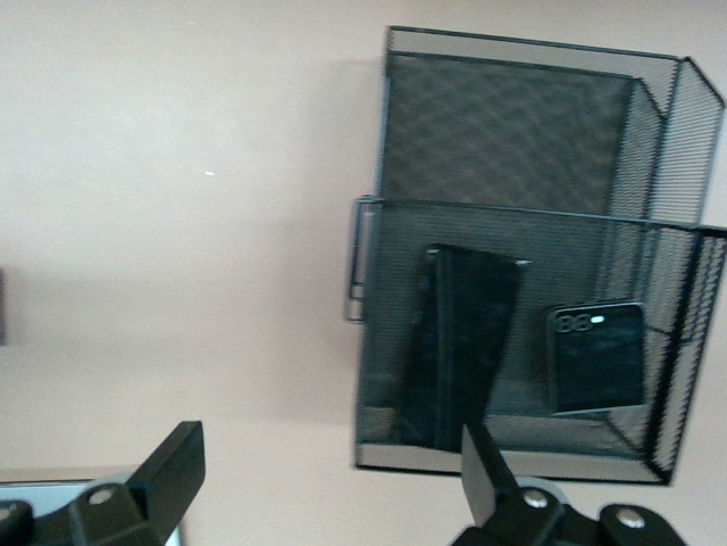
I need to move sideways to line up with the long slab at (x=460, y=347), and the move is 8.1 cm to the right.
Measured along the approach axis, the fingertips are short of the long slab at (x=460, y=347) by 15.7 cm.
